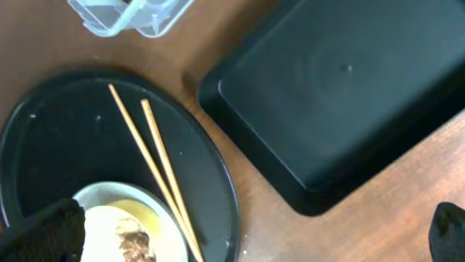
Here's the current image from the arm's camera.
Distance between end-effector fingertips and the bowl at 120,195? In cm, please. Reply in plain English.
The separation between the fingertips and the bowl at 120,195 measures 40.8 cm.
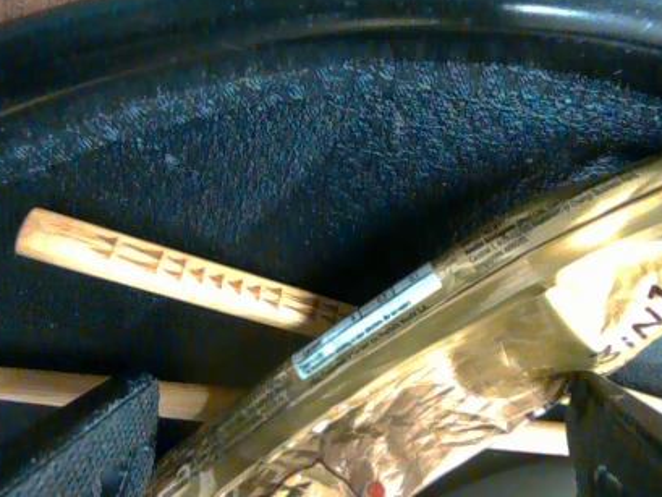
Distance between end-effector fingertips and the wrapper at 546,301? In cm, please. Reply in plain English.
The separation between the fingertips and the wrapper at 546,301 measures 3.8 cm.
